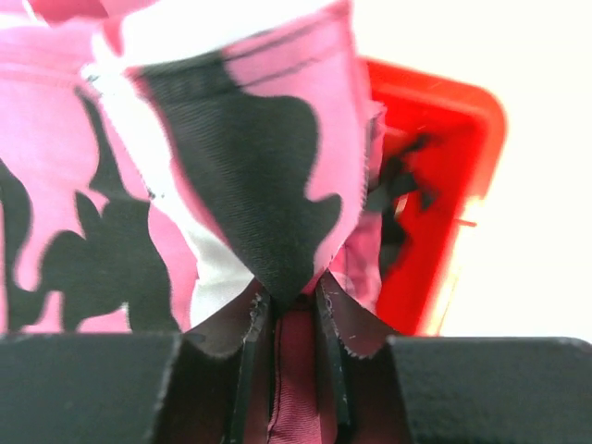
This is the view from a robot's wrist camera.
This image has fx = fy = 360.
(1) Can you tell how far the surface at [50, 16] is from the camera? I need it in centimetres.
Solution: approx. 15.3 cm
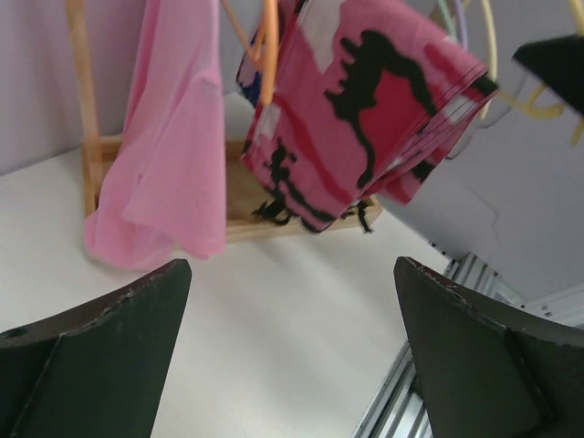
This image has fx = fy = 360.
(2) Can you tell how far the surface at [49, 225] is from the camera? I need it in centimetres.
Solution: approx. 56.7 cm
